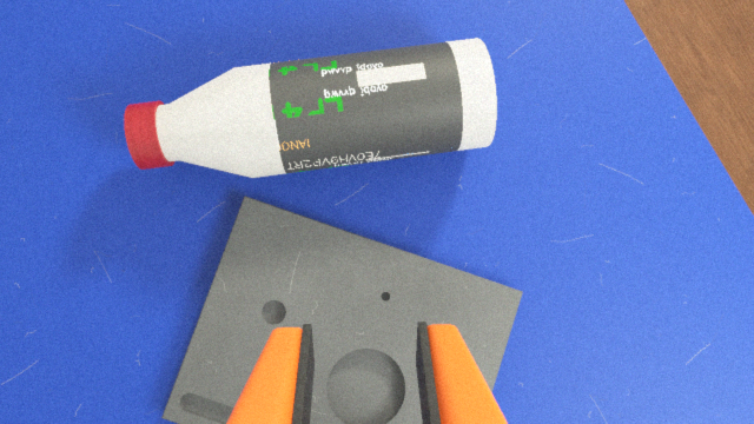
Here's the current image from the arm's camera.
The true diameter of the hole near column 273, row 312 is 12 millimeters.
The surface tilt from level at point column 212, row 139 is 36°.
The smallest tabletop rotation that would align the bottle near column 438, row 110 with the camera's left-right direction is 8°.
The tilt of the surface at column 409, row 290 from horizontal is 0°.
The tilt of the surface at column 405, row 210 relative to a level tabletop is 0°.
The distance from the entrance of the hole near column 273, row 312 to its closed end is 4 millimeters.
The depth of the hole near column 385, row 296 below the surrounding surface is 3 millimeters.
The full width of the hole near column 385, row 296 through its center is 4 millimeters.
